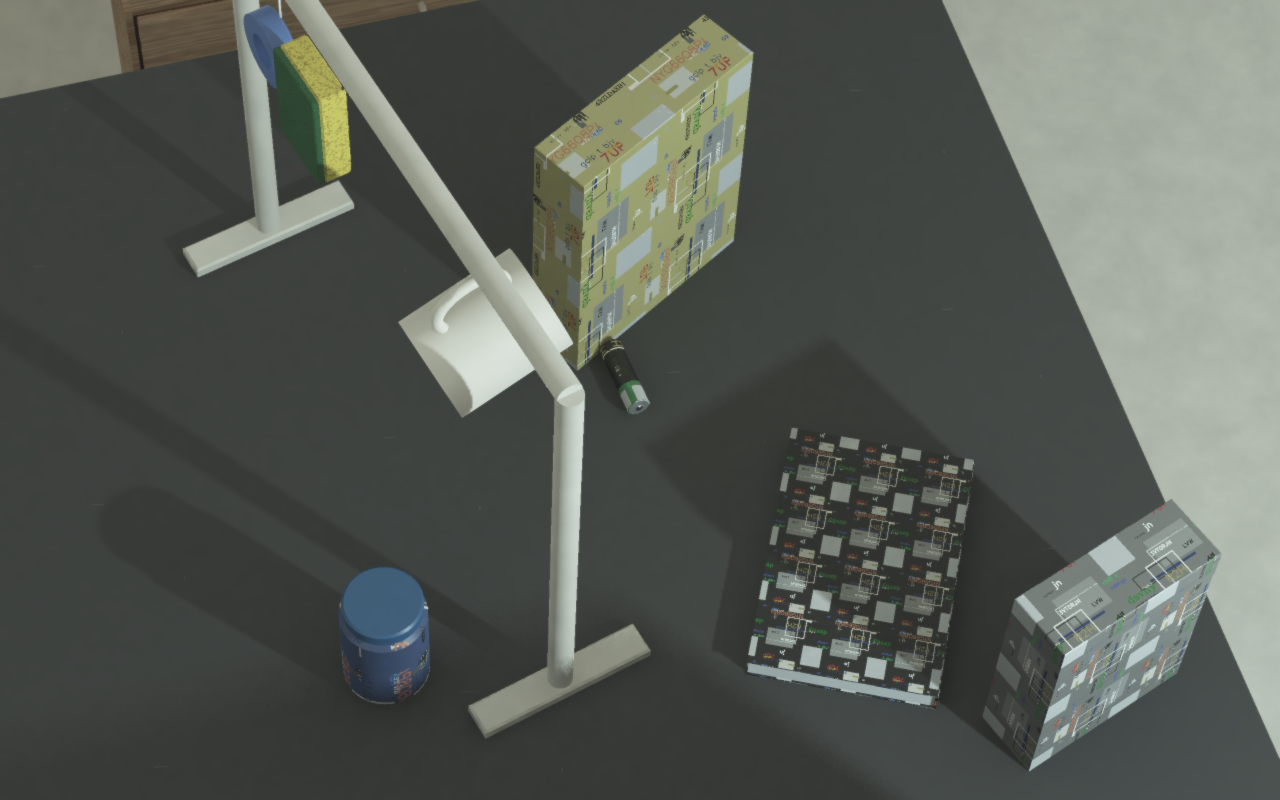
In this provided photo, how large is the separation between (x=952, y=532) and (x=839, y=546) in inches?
3.94

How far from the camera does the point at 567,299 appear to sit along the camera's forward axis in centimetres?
281.5

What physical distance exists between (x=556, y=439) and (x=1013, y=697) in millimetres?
501

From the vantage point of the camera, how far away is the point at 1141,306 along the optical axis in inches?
159.86

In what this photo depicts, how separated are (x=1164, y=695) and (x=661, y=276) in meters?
0.583

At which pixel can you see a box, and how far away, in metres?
(1099, 634), 2.535 metres

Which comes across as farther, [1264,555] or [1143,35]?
[1143,35]

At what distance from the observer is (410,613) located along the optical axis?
2619 mm

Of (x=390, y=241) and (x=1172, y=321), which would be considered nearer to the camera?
(x=390, y=241)

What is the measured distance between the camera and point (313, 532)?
9.160 ft

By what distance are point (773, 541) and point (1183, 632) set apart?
0.360m

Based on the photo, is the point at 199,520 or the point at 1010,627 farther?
the point at 199,520

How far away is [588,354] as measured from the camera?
2.887m

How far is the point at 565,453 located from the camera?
239.0cm

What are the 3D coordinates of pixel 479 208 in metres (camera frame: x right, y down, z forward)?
(-0.149, -0.178, 2.986)

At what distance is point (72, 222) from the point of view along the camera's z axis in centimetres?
296.0

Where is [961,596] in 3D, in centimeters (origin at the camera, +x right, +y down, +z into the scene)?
(27.8, 17.0, 278.1)

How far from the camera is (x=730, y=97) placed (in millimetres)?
2766
